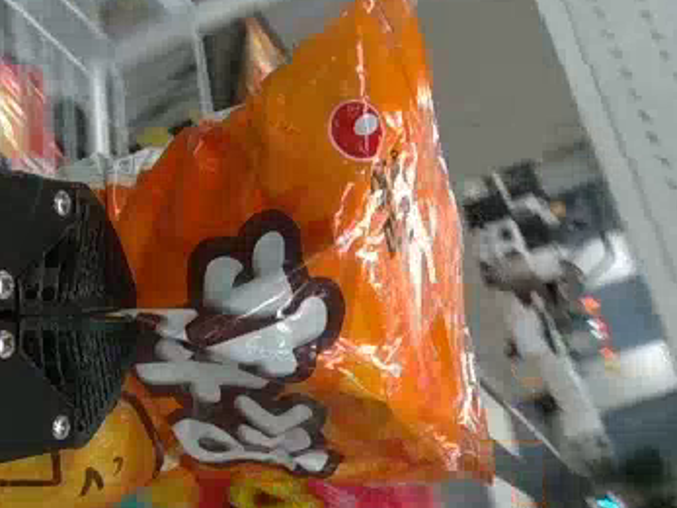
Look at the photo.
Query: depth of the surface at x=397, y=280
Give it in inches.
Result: 7.6 inches
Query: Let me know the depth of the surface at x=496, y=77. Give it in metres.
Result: 2.183 metres
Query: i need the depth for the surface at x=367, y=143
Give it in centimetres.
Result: 18.6 centimetres
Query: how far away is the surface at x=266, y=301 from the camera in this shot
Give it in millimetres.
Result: 177 millimetres
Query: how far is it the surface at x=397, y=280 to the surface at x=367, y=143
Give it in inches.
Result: 1.4 inches
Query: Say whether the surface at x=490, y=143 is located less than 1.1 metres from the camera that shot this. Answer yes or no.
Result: no
